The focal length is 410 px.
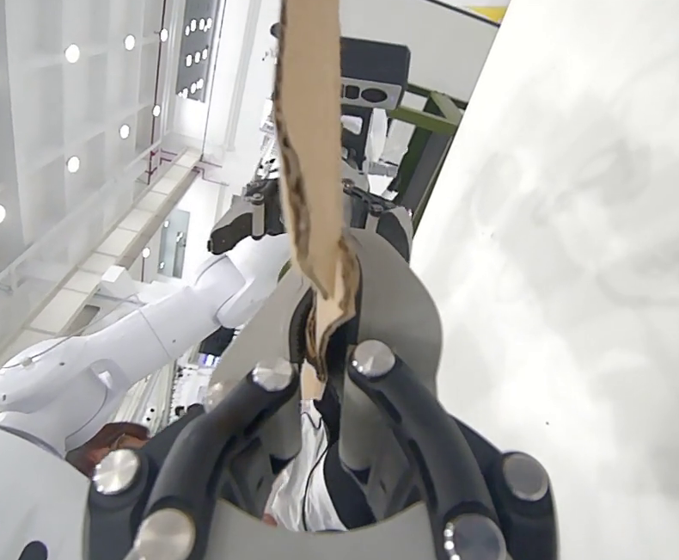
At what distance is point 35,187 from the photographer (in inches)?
199.30

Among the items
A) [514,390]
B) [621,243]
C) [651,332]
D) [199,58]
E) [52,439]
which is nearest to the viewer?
[651,332]

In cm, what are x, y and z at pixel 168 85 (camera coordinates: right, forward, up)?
(-302.4, 679.9, 337.6)

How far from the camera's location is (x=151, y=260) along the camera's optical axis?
6.72 metres

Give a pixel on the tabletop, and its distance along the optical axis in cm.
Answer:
(659, 251), 26.7 cm

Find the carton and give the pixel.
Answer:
[307,78]

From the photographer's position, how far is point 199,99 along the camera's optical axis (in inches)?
271.77

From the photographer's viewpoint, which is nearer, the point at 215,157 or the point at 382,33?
the point at 382,33

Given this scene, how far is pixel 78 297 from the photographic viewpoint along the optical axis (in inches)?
226.84

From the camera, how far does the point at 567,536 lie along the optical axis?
0.996 ft

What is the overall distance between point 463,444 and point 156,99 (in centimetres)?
822.4

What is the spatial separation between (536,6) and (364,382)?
0.56m

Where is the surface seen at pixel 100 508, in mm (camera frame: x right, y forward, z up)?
(-40, 67, -38)

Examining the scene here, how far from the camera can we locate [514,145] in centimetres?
45.8

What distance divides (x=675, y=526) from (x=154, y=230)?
728.6 centimetres

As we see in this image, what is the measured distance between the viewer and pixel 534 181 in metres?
0.41

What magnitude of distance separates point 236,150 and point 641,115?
7.27 meters

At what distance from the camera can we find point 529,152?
0.43 metres
